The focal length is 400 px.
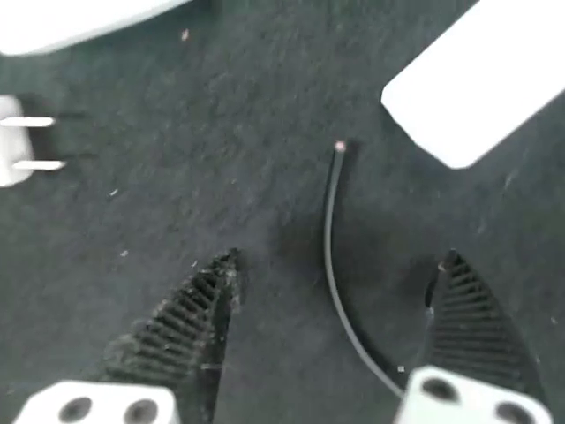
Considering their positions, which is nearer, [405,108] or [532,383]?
[532,383]

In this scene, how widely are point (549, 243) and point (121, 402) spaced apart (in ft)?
0.449

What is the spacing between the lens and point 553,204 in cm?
12.9

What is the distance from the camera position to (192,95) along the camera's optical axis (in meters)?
0.116

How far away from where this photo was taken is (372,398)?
16.6cm

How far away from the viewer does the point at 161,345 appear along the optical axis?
0.089 m

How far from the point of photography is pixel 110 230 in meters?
0.135

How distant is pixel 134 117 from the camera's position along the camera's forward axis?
11.9 cm

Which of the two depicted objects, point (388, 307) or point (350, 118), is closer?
point (350, 118)

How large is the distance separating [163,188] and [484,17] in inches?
4.00

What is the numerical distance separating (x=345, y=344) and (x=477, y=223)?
6.5cm

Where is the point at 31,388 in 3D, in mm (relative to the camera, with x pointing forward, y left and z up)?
(166, 102, -76)

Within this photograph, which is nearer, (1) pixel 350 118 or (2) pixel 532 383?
(2) pixel 532 383

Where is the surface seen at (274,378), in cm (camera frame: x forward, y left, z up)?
(16.2, 0.1, -7.0)

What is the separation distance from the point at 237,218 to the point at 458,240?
7.4 cm

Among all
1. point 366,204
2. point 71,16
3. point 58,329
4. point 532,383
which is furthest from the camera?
point 58,329

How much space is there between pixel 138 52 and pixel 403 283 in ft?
0.370

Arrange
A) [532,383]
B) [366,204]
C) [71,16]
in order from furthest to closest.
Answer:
[366,204] → [71,16] → [532,383]

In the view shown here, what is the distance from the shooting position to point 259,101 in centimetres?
11.7

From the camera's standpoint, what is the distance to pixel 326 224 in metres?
0.133

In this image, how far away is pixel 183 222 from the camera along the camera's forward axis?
5.26 inches

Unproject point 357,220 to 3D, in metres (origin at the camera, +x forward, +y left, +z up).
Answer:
(0.133, -0.026, -0.005)

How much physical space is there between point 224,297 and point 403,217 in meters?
0.063
